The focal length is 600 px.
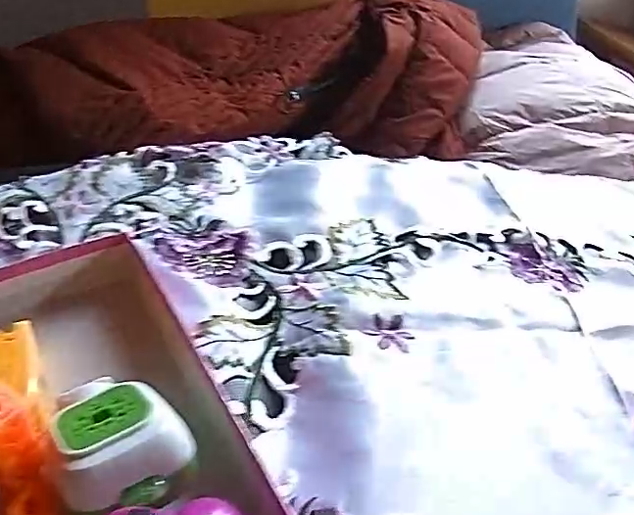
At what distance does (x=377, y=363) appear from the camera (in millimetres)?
306

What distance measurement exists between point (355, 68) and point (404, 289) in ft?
1.47

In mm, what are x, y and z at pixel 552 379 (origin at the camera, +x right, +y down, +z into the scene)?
(135, 63, 319)

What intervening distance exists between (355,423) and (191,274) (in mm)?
137

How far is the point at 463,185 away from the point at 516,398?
0.23 meters

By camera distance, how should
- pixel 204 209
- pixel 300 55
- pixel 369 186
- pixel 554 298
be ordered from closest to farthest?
pixel 554 298 < pixel 204 209 < pixel 369 186 < pixel 300 55

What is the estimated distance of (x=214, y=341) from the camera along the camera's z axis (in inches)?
12.18

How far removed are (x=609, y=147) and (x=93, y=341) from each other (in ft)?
2.01

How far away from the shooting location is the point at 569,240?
0.45 meters

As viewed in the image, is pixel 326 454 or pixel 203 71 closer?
pixel 326 454

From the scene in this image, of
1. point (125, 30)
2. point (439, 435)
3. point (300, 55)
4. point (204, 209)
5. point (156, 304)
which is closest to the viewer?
point (439, 435)

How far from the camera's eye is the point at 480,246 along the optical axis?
418 millimetres

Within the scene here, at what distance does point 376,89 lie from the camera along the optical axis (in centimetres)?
70.2

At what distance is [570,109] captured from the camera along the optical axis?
0.70 metres

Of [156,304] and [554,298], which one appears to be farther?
[554,298]

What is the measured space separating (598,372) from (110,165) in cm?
35.8

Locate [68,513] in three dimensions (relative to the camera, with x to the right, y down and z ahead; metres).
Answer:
(-0.094, 0.096, 0.199)

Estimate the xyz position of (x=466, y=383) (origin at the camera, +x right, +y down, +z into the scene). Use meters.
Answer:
(0.080, 0.064, 0.306)

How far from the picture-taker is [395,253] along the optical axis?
38.8 cm

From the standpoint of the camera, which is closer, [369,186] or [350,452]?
[350,452]

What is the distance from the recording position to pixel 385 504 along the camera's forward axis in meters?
0.24

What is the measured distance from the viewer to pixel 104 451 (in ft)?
0.62

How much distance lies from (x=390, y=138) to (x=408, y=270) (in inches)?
13.89
